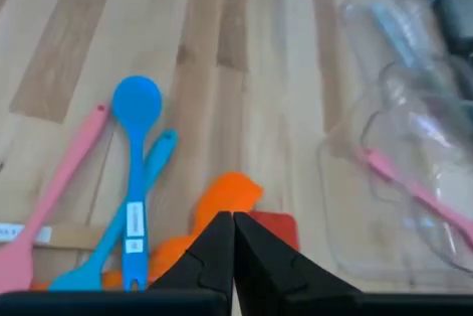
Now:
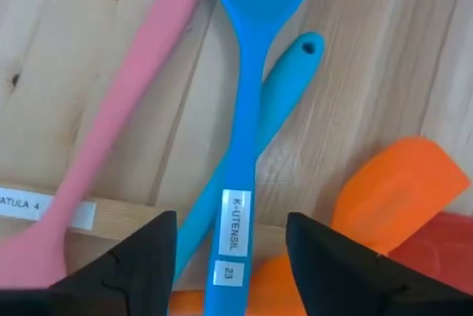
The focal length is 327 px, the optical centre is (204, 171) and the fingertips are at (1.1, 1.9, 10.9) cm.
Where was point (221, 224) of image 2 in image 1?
[127, 221]
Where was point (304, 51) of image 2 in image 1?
[166, 138]
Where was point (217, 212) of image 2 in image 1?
[125, 218]
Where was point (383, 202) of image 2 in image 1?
[220, 205]
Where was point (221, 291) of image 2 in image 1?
[131, 256]
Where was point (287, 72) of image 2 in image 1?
[158, 148]
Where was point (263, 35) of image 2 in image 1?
[141, 129]
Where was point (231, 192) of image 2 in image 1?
[131, 204]
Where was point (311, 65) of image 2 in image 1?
[171, 144]
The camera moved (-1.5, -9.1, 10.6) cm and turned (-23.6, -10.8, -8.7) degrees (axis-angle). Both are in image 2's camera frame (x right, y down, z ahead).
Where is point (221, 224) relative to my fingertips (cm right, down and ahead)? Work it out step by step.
In image 1: (127, 221)
Lens distortion: small
Corrected for the turn = (127, 221) rotated by (23.6, 10.8, 8.7) degrees = (193, 77)
Shift in y = 77 - 224 = -147 px
Pixels from centre = 77 - 171 = -94 px
Depth = (focal length × move down - pixels from centre × move ahead) / shift = (327 × (-9.1) - (-94) × 10.6) / (-147) = (-2975.7 - (-996.4)) / (-147) = -1979.3 / (-147) = 13.5 cm
Right of the camera = (x - centre x) × depth / focal length = (221 - 204) × 13.5 / 327 = 0.7 cm
Down from the camera = (y - centre y) × depth / focal length = (224 - 171) × 13.5 / 327 = 2.2 cm
From the fingertips = (right, down, depth) - fingertips = (0.7, 2.2, 13.5) - (1.1, 1.9, 10.9) = (-0.4, 0.3, 2.6) cm
Is that point where the fingertips would close? no
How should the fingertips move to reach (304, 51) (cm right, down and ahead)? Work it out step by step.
In image 1: (166, 138)
Lens distortion: small
Corrected for the turn = (166, 138) rotated by (23.6, 10.8, 8.7) degrees = (245, -14)
Shift in y = -14 - 51 = -65 px
Pixels from centre = -14 - 171 = -185 px
Depth = (focal length × move down - pixels from centre × move ahead) / shift = (327 × (-9.1) - (-185) × 10.6) / (-65) = (-2975.7 - (-1961)) / (-65) = -1014.7 / (-65) = 15.6 cm
Right of the camera = (x - centre x) × depth / focal length = (304 - 204) × 15.6 / 327 = 4.8 cm
Down from the camera = (y - centre y) × depth / focal length = (51 - 171) × 15.6 / 327 = -5.7 cm
From the fingertips = (right, down, depth) - fingertips = (4.8, -5.7, 15.6) - (1.1, 1.9, 10.9) = (3.7, -7.6, 4.7) cm
Is that point where the fingertips would close? no
